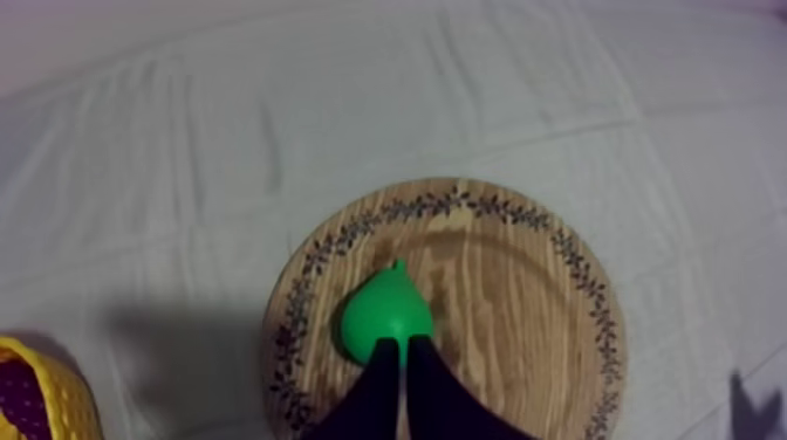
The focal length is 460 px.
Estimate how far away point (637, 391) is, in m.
0.388
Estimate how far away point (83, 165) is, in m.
0.403
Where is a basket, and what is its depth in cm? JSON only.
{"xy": [54, 403], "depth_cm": 22.9}
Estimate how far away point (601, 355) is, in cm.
38.3
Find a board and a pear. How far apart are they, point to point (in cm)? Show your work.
Board: at (528, 317), depth ≈ 39.8 cm
Pear: at (382, 311), depth ≈ 35.0 cm
Gap across the image ≈ 13.4 cm
Depth gap = 39.8 - 35.0 = 4.8 cm
Straight-line distance = √(gap across the image² + depth gap²) = √(13.4² + 4.8²) = 14.2 cm
